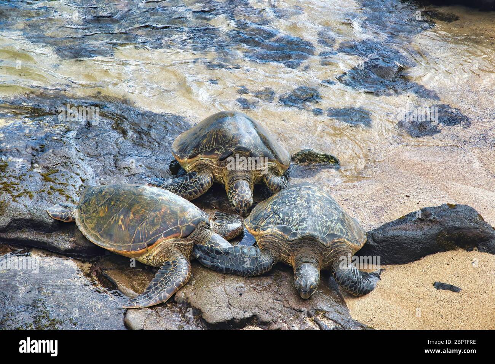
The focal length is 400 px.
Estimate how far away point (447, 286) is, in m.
4.941
